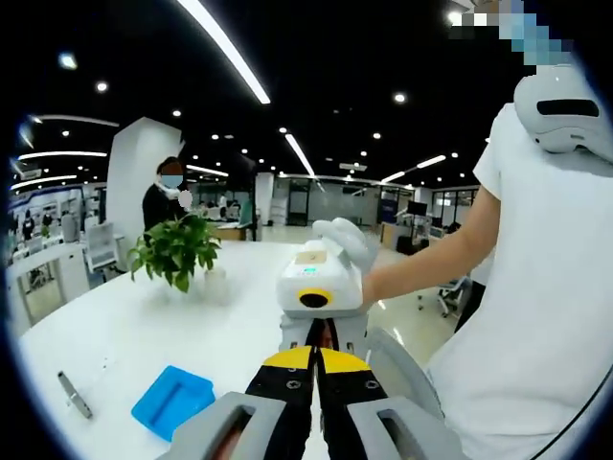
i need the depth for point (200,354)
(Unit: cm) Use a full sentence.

The z-distance from the camera to point (200,354) is 41.6 cm.

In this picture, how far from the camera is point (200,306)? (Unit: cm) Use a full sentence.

Looking through the camera, point (200,306) is about 64.5 cm away.

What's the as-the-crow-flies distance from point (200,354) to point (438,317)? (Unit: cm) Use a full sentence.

The straight-line distance between point (200,354) and point (438,317) is 236.8 cm.

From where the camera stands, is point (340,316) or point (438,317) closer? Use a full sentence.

Between point (340,316) and point (438,317), the lens is nearest to point (340,316).

